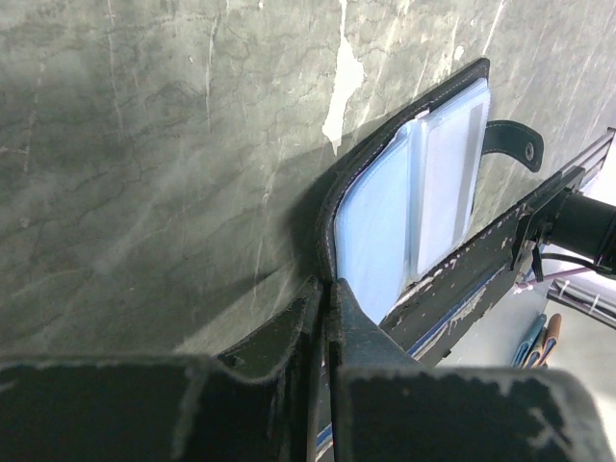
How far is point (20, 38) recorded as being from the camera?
0.268 ft

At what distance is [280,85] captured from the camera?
0.127 m

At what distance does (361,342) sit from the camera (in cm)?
8.6

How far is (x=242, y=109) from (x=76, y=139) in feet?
0.143

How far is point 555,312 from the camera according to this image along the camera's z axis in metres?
0.798

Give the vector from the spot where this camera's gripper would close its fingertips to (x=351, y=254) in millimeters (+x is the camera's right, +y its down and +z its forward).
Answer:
(10, -9, 19)

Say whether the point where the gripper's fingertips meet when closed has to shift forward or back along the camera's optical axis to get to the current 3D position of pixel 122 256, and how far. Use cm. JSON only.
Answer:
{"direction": "back", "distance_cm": 3.6}

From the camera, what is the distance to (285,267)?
162mm

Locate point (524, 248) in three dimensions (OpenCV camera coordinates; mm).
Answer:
(221, 18, 404)

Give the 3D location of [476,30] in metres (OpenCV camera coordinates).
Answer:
(0.083, -0.098, 0.195)

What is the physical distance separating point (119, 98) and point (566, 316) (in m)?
0.982

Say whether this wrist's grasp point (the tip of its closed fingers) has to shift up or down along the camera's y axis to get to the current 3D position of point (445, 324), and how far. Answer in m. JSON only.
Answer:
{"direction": "down", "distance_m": 0.057}

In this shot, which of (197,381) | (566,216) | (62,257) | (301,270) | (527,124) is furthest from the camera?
(566,216)

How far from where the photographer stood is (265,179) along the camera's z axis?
0.450ft

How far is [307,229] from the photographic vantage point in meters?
0.163

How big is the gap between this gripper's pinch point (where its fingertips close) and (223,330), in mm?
41

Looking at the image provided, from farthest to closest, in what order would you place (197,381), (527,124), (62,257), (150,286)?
(527,124) > (150,286) > (62,257) > (197,381)

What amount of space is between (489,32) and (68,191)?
20.5 cm

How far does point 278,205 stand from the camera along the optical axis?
0.479ft

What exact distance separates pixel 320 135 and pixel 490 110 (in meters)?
0.148

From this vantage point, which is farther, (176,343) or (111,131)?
(176,343)

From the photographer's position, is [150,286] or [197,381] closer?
[197,381]

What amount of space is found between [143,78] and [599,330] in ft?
3.537

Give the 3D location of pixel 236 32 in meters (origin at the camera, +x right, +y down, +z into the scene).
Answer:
(-0.018, -0.052, 0.110)

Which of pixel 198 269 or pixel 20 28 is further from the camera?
pixel 198 269

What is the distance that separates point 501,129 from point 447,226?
0.067 meters

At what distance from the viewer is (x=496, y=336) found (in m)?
0.521
